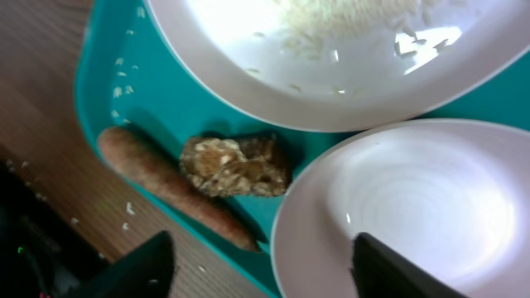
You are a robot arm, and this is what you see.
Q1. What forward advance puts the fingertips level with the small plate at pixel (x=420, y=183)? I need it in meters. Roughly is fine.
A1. About 0.04 meters.

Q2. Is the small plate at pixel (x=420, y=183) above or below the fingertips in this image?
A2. In the image, the small plate at pixel (x=420, y=183) is above the fingertips.

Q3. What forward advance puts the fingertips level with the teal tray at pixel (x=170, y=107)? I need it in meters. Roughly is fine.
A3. About 0.10 meters.

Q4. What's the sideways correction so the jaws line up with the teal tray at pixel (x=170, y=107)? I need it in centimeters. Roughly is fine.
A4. Just about 6 centimeters left.

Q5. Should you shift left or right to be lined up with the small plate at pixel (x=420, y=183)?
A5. That's right.

